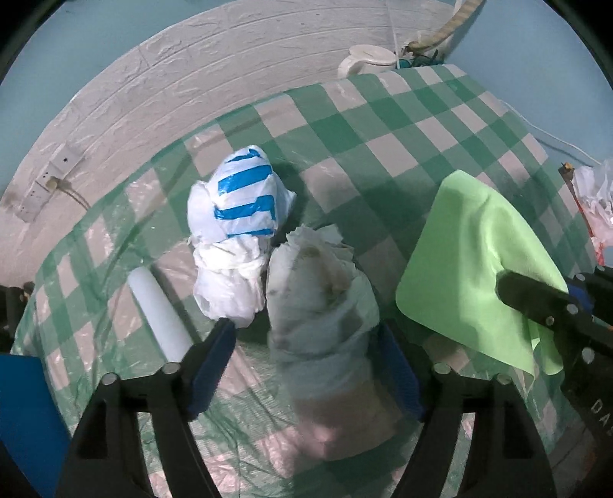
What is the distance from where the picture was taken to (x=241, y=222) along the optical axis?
100 mm

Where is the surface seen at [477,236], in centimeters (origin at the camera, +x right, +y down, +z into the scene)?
(8.9, -1.1, 9.7)

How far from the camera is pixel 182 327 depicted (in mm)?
126

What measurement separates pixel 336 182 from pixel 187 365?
0.14 metres

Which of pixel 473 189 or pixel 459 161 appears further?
pixel 459 161

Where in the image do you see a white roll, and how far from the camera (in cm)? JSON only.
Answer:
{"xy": [161, 314], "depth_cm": 12.3}

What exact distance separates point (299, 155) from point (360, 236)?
0.07 metres

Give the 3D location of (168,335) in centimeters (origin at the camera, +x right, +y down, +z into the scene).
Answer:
(-8.3, 4.7, 12.0)

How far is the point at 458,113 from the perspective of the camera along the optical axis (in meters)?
0.17

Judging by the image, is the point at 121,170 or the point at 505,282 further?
the point at 121,170

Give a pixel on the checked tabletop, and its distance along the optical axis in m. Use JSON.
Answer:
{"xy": [402, 126], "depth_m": 0.164}

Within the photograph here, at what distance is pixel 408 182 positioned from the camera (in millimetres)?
155

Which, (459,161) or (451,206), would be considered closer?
(451,206)

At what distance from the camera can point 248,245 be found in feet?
0.34

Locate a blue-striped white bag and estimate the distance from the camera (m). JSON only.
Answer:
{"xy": [238, 207], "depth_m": 0.098}

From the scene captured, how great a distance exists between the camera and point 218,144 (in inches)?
5.90

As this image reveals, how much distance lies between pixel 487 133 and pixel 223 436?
0.34 metres

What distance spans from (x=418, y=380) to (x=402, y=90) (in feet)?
0.76

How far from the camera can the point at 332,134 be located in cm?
16.0

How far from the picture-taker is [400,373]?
0.259 ft
